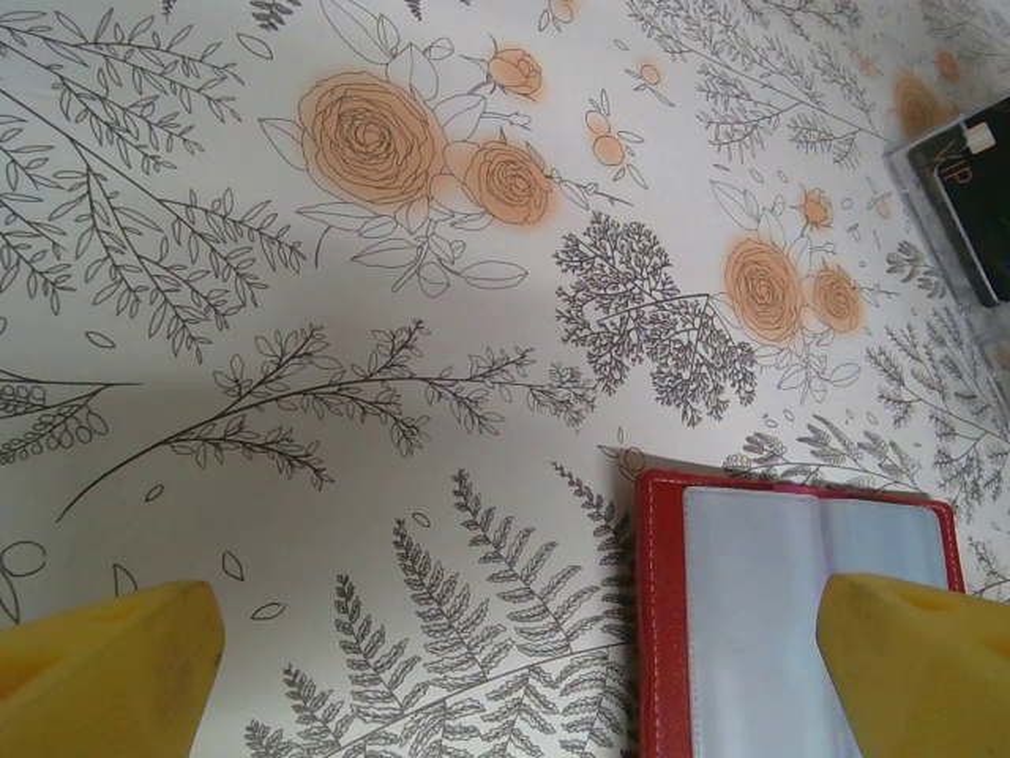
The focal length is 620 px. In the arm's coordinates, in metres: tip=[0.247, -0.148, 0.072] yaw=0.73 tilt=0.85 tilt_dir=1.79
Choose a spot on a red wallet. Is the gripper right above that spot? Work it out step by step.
Red wallet: pixel (660, 488)
Spot straight below the gripper: (399, 585)
Error right in the image: about 0.070 m
Error up in the image: about 0.024 m
Image right, in the arm's axes = (cos(yaw), sin(yaw)) = (cos(0.73), sin(0.73)) = (0.745, 0.667)
Image up, in the arm's axes = (-sin(yaw), cos(yaw)) = (-0.667, 0.745)
Move = error right * image right + error up * image up = 0.070 * (0.745, 0.667) + 0.024 * (-0.667, 0.745) = (0.036, 0.065) m
Goal = tip + move = (0.247, -0.148) + (0.036, 0.065) = (0.283, -0.083) m
Length of the move = sqrt(0.036^2 + 0.065^2) = 0.074 m
Lined up (within 0.02 m)? 0.074 >= 0.02, so no
